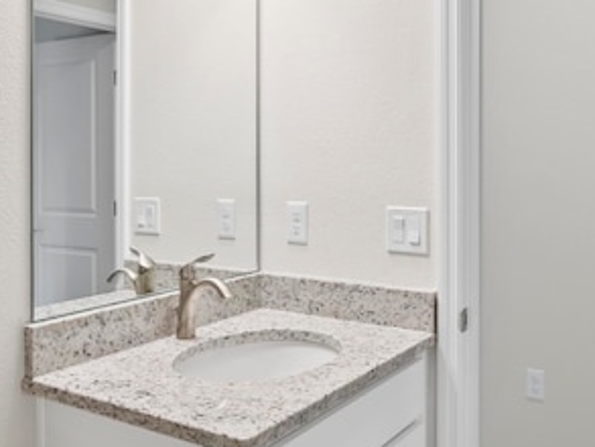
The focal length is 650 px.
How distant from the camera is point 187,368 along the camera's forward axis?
5.20 ft

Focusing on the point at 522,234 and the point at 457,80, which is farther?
the point at 522,234

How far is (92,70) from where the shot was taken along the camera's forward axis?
149 centimetres

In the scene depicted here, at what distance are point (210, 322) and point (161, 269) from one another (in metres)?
0.20

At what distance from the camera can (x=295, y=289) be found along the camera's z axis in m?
1.86

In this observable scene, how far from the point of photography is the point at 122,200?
1.59 m

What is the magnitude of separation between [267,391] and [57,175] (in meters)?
0.63

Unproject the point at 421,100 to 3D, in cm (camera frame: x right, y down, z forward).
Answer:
(31, -31, 161)

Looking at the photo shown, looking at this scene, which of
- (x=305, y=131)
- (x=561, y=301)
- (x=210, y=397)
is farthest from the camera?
(x=561, y=301)

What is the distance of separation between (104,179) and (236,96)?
0.48 meters

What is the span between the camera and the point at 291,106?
6.03 feet

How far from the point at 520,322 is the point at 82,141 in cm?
181

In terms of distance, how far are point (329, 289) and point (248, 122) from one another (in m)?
0.53

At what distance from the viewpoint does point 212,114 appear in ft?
5.89

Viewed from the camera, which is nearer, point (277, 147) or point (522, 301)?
point (277, 147)

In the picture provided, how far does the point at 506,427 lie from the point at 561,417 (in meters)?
0.23

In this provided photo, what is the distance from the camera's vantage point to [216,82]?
1.79 metres

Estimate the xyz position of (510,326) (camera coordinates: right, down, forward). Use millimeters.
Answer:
(843, 399, 2569)

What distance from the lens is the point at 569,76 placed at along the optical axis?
92.7 inches

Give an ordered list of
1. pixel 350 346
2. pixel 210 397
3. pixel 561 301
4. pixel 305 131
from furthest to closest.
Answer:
1. pixel 561 301
2. pixel 305 131
3. pixel 350 346
4. pixel 210 397

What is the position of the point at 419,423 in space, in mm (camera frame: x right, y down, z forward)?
(296, 475, 1606)

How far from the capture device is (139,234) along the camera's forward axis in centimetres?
163

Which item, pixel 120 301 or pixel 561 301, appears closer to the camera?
pixel 120 301
